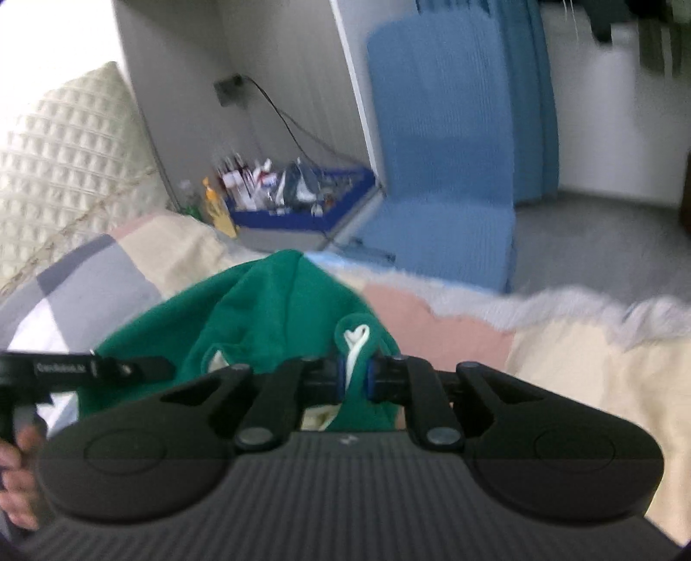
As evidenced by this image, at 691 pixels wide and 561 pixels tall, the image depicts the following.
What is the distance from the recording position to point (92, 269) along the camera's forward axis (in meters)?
0.407

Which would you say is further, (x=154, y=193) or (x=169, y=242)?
(x=154, y=193)

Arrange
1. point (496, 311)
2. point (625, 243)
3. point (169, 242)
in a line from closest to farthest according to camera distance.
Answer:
point (496, 311), point (169, 242), point (625, 243)

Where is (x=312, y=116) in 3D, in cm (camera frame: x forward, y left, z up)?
(103.8, 14.1, 54.3)

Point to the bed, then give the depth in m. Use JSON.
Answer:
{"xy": [583, 367], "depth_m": 0.200}

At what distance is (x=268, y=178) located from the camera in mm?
1055

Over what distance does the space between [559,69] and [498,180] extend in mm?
1044

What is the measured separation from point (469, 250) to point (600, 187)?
4.524ft

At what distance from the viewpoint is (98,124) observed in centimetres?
59.0

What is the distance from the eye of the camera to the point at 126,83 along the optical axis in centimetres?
63.3

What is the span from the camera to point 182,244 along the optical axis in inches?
18.89

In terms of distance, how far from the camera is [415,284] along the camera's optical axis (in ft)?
1.160

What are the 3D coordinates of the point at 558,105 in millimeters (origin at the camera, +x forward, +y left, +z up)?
(1307, -1116, 895)

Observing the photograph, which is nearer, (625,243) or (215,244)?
(215,244)

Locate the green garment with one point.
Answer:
(277, 319)

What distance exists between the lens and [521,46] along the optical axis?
3.683ft

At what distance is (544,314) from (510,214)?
696mm

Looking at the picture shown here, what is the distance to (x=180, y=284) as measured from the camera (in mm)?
424

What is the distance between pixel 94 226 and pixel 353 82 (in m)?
0.875
